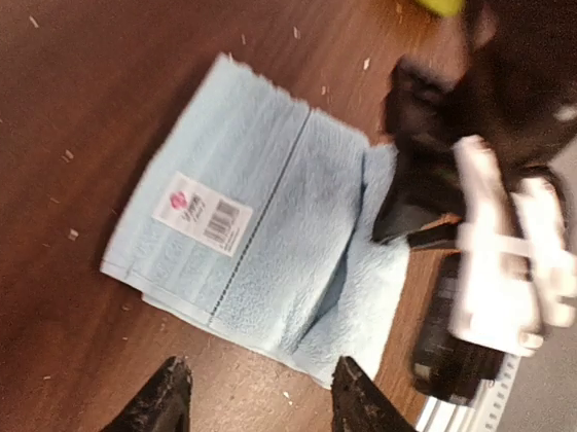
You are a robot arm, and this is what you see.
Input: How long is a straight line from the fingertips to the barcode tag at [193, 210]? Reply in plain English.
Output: Around 0.111 m to the barcode tag at [193, 210].
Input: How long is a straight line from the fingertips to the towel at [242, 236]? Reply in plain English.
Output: Around 0.104 m to the towel at [242, 236].
